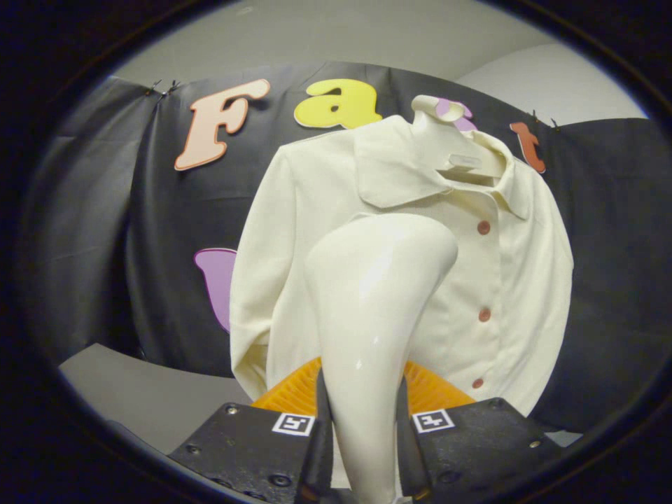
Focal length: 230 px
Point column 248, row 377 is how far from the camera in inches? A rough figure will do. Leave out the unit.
7
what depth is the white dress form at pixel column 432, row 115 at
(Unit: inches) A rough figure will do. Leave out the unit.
8
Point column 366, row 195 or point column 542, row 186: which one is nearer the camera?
point column 366, row 195
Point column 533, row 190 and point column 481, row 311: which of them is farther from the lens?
point column 533, row 190
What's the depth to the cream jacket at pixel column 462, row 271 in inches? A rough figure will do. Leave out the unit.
7
